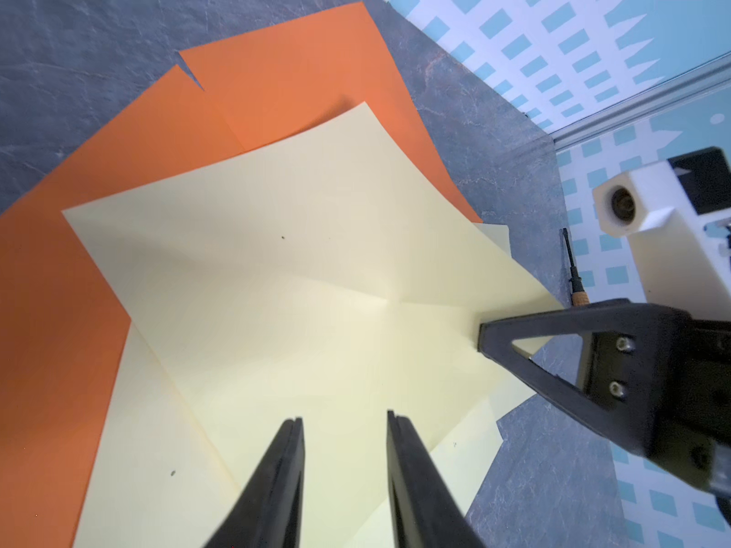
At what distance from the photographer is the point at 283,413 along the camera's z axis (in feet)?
0.554

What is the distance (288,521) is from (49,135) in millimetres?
165

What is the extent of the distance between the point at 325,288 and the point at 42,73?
0.164 m

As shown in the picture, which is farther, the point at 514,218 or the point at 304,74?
the point at 514,218

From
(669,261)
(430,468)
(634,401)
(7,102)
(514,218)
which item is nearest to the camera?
(430,468)

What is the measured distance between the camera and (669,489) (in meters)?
0.560

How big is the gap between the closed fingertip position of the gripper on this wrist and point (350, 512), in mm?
129

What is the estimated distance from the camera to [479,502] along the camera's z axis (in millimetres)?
281

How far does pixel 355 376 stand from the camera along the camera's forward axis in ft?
0.667

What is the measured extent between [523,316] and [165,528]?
0.650 feet

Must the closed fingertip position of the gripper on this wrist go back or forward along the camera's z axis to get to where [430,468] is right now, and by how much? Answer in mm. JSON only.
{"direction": "back", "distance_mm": 22}

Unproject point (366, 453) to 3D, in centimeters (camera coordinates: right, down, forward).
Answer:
(0.0, 10.9, 20.3)

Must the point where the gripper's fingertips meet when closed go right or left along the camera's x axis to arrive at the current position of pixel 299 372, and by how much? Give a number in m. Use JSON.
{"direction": "left", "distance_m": 0.031}

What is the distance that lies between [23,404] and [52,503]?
0.117 feet

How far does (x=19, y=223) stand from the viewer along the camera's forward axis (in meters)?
0.107

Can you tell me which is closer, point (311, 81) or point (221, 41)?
point (221, 41)

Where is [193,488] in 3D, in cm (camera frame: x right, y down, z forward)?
(-7.9, 9.2, 13.6)

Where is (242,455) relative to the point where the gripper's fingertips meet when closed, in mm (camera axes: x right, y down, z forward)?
(-55, 38, 56)

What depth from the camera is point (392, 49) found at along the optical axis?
295 mm

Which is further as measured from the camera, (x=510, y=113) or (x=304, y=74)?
(x=510, y=113)

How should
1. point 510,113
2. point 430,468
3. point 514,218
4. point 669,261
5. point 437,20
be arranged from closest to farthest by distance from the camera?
point 430,468 < point 669,261 < point 437,20 < point 514,218 < point 510,113

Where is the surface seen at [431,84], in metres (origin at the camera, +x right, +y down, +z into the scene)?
(0.071, -0.193, 0.335)

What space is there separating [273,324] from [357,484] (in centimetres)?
11.0

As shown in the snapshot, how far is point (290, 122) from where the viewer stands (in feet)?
0.656

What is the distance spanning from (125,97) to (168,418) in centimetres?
14.4

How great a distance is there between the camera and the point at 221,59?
0.569 ft

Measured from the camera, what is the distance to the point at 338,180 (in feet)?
0.720
